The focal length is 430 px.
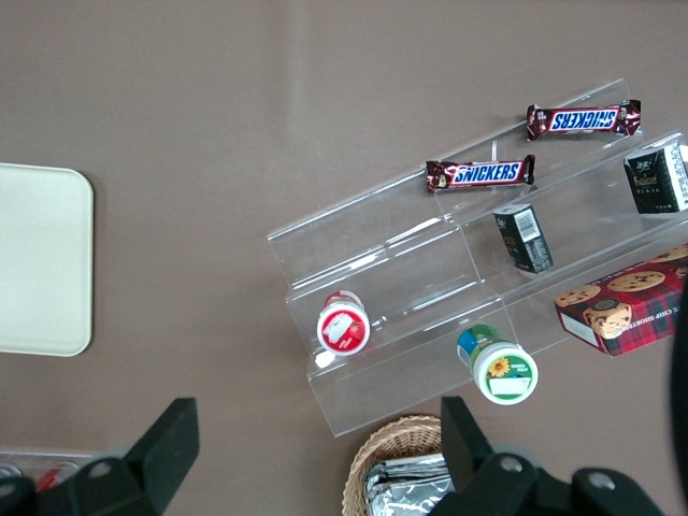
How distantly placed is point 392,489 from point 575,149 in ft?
1.647

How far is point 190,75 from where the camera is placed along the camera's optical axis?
0.556 metres

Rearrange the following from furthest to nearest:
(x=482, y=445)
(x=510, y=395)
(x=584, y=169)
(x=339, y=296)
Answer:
(x=584, y=169) > (x=339, y=296) > (x=510, y=395) > (x=482, y=445)

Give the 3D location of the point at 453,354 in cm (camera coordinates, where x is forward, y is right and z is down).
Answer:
(50.5, 12.1, 11.8)

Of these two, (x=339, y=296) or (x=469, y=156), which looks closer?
(x=339, y=296)

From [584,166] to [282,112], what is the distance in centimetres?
39.6

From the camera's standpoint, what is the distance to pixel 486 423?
24.43 inches

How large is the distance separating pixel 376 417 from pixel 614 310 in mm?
277

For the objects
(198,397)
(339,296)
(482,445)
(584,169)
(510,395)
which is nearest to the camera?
(482,445)

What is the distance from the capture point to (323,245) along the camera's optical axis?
0.581m

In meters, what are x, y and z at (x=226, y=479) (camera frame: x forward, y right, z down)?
(0.622, -0.180, 0.327)

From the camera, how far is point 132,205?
0.574m

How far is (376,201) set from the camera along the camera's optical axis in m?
0.576

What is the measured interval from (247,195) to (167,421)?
0.478 metres

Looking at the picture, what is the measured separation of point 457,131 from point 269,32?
0.908 feet

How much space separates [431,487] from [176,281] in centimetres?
43.1

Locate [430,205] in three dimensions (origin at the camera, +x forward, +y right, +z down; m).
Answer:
(0.577, 0.108, -0.066)

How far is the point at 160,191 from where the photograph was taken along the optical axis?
1.880 feet

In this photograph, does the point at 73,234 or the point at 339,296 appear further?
the point at 73,234

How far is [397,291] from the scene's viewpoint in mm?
590

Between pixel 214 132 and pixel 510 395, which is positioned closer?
pixel 510 395

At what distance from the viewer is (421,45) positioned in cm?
55.9

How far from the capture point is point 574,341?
1.968 ft
